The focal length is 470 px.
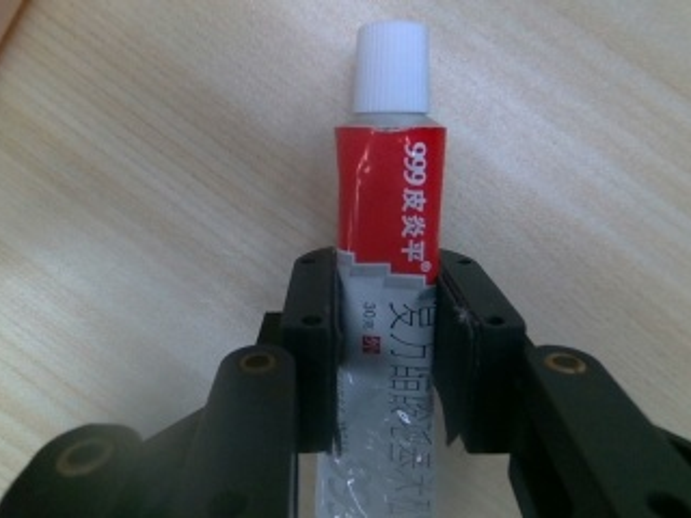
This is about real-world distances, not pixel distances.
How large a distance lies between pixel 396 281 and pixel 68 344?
87mm

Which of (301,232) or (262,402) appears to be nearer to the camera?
(262,402)

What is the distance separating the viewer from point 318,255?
0.106 meters

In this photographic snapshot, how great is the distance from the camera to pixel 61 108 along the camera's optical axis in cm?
10.2

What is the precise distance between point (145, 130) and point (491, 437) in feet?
0.303

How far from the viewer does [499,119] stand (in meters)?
0.100

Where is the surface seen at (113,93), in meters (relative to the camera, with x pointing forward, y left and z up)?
(0.101, 0.051, 0.036)

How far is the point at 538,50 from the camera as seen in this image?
0.318ft

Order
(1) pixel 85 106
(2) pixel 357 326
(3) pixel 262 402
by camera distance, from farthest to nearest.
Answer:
1. (1) pixel 85 106
2. (2) pixel 357 326
3. (3) pixel 262 402

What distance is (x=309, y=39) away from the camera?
0.098 m

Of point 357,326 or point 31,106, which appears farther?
point 31,106

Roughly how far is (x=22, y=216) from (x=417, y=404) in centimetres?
9.8

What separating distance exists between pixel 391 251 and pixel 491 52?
0.170ft

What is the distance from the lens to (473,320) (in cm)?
7.1

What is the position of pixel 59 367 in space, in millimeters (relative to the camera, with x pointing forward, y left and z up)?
(116, 71, -27)

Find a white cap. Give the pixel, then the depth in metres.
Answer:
[387, 67], 0.073 metres

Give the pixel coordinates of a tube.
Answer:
(385, 216)

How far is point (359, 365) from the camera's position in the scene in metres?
0.082

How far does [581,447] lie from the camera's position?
0.054m
